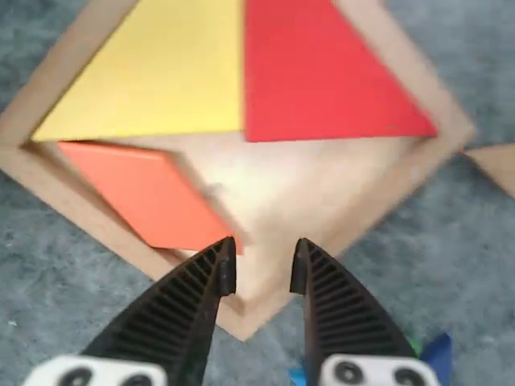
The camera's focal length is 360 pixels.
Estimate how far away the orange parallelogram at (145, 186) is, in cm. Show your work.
True span ≈ 2.9 cm
Edges: (117, 213), (173, 161)
Span in pixels = √((173 - 117)² + (213 - 161)²) = 76 px
Distance = focal length · true span / span in pixels = 360 · 2.9 / 76 = 13.7 cm
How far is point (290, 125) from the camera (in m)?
0.129
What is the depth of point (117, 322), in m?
0.086
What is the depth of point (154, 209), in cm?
13.6
